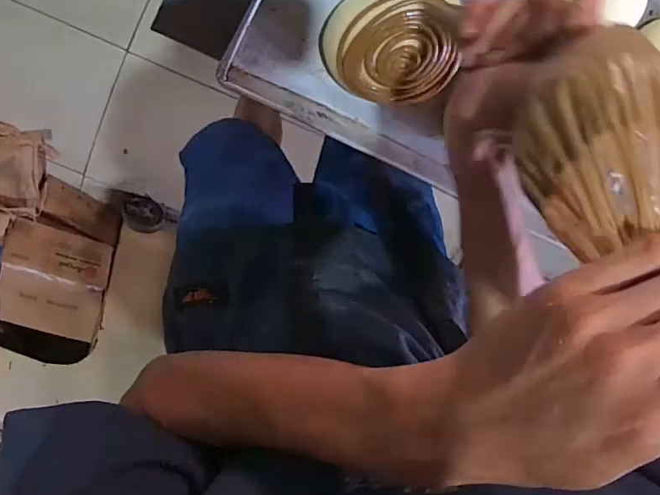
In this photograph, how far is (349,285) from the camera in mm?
481

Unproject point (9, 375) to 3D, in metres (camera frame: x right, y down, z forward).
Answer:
(-0.558, 0.240, 0.763)

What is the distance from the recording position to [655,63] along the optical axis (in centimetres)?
17.0

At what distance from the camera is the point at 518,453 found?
0.523 feet

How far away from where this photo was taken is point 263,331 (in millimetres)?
442

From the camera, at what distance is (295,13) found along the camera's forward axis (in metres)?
0.349

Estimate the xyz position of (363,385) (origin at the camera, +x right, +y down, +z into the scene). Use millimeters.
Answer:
(13, 59, 217)

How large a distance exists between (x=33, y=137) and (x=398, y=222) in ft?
3.021

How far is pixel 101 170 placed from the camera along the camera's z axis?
1264mm

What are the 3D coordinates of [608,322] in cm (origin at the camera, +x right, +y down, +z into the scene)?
(8.6, 2.6, 14.6)

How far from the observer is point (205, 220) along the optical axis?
55.7 cm

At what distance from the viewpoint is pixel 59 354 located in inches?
35.42

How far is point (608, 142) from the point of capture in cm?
16.8

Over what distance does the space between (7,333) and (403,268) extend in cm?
79.7
